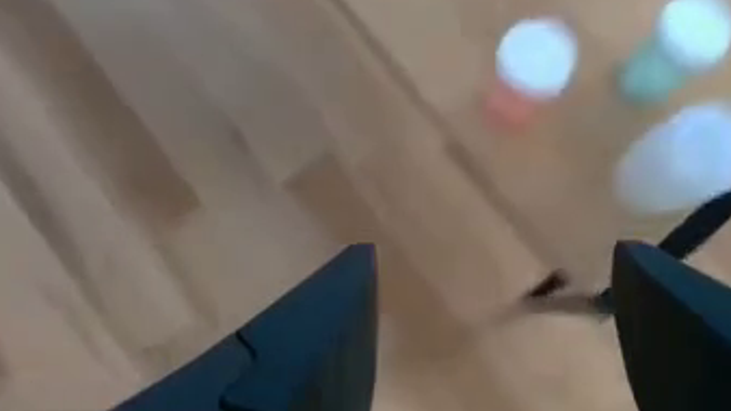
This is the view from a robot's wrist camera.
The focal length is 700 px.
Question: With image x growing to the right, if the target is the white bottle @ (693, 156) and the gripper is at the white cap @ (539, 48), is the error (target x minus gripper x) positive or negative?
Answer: positive

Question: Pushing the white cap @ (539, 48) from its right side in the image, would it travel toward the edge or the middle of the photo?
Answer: the middle

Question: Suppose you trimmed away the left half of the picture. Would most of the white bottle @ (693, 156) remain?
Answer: yes

